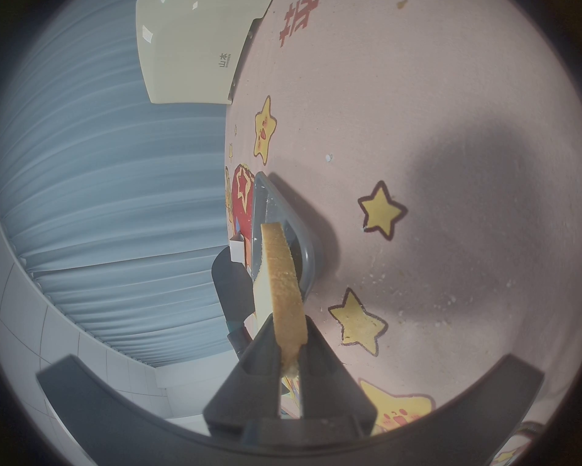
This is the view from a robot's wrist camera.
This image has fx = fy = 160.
Estimate the distance between the camera and the spot at (206,346). Report lengths in inches. Just the number.
86.0
Estimate the distance between the camera and the spot at (251,307). Report lengths in inches. Just the number.
8.7
Estimate the distance between the camera and the spot at (402,124). Report lengths in inches. Just the number.
1.5
Estimate the distance between the camera and the spot at (206,285). Report lengths in inches. Just the number.
52.0
